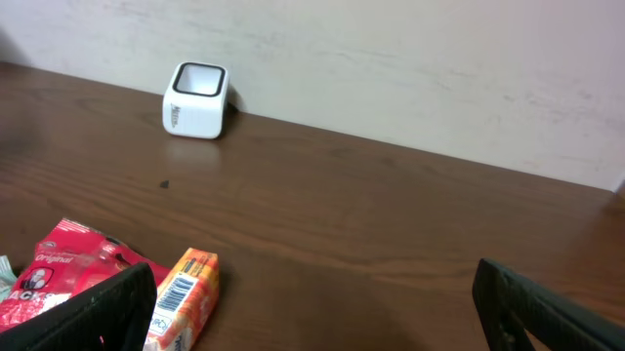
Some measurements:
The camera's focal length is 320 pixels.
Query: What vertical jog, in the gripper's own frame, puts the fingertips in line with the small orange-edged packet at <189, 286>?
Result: down: 8.7 centimetres
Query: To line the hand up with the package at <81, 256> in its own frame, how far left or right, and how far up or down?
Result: left: 17.0 centimetres / down: 8.2 centimetres
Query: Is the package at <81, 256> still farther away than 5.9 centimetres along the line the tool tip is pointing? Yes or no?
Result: yes
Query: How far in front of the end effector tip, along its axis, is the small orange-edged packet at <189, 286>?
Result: 9.1 centimetres
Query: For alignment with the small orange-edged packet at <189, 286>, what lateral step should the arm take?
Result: left: 8.2 centimetres
